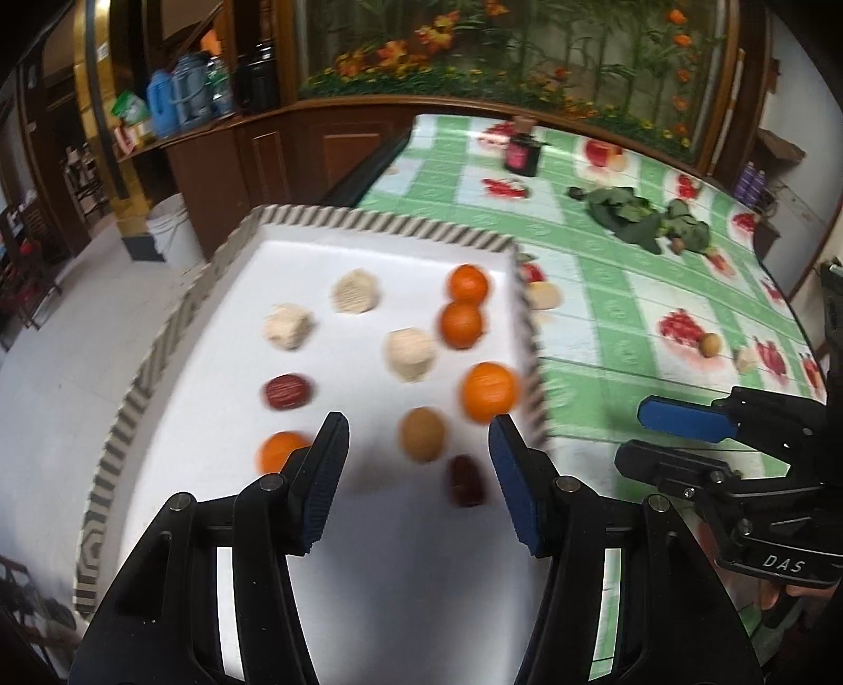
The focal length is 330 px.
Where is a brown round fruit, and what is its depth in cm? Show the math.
Pixel: (421, 434)
Edge pixels: (398, 434), (447, 434)
Size in the image = 447 - 398 = 49 px
Real size ≈ 2.3 cm
Depth = focal length * real size / size in the image = 330 * 2.3 / 49 = 15.5 cm
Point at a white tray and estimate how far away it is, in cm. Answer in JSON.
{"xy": [174, 337], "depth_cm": 16.0}
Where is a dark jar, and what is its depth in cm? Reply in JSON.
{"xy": [521, 152], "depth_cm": 39.9}
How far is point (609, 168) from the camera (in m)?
0.452
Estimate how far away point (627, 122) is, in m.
0.885
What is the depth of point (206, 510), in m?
0.066
